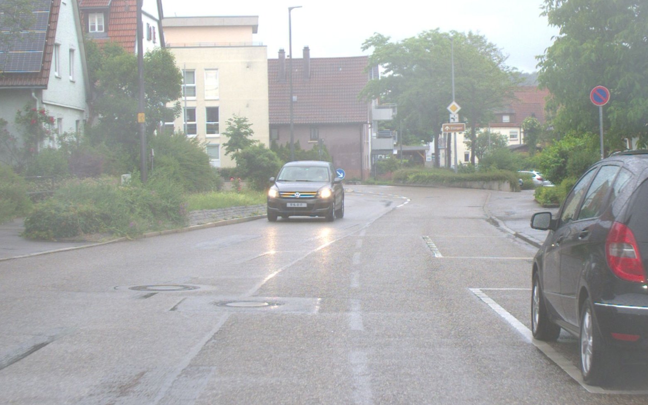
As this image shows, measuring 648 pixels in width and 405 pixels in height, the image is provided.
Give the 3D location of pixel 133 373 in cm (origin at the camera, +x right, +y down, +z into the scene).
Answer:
(-136, 121, 1020)

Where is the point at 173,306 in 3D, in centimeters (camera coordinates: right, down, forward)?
(-155, 107, 1476)

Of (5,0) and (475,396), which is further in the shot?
(5,0)

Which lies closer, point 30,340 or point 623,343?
point 623,343

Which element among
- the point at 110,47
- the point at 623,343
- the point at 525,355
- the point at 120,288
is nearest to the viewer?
the point at 623,343

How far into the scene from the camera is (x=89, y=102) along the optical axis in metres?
50.0

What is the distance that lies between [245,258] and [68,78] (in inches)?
1023

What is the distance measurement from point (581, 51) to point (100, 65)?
22842mm

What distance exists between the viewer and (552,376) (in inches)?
406

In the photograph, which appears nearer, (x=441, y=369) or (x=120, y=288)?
(x=441, y=369)

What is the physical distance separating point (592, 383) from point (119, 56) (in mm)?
42936

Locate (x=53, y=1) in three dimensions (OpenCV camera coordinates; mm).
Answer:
(-7134, -5261, 37544)

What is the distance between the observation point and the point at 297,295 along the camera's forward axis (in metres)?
16.2

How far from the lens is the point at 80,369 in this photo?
10.3 metres

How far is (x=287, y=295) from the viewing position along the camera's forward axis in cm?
1611

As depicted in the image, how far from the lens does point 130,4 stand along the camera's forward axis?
63411 mm

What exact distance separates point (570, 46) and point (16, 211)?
14424mm

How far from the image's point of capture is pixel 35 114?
44.7 metres

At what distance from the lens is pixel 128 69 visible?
169 feet

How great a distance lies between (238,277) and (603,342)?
944 centimetres

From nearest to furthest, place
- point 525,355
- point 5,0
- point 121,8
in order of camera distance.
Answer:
point 525,355 < point 5,0 < point 121,8

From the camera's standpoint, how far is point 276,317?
46.3 feet

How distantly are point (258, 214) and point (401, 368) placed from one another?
27541mm
